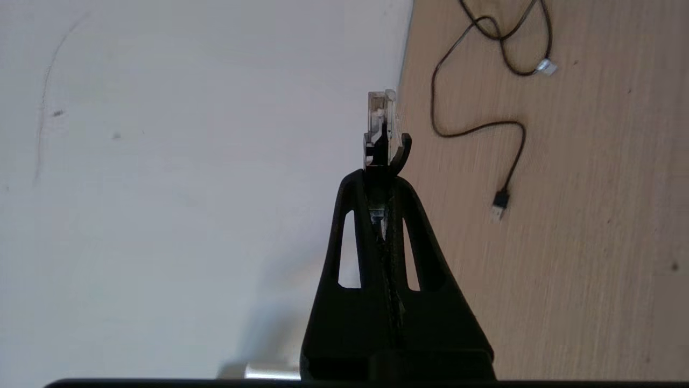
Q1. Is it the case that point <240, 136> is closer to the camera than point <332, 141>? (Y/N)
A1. Y

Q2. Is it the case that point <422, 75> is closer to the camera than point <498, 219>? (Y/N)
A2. N

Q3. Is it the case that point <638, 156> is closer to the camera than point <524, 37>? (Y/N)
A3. Y

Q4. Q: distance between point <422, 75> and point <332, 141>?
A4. 17.3 cm

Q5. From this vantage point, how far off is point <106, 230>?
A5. 34.5 cm

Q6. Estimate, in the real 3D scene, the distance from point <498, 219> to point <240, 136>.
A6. 30.8 cm

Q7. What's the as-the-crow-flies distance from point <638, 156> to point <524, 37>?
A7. 18.7 cm

